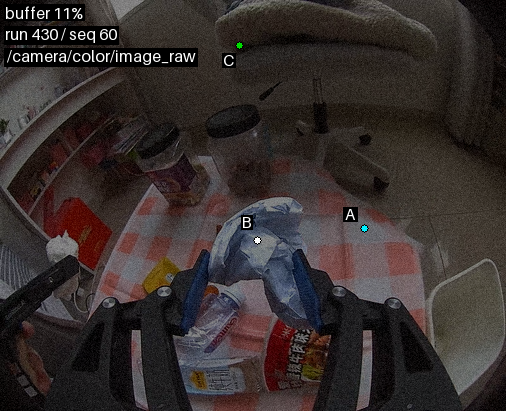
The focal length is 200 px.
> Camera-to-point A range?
Approx. 10.9 inches
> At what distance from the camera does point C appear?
Approx. 12.0 inches
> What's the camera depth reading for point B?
Approx. 4.4 inches
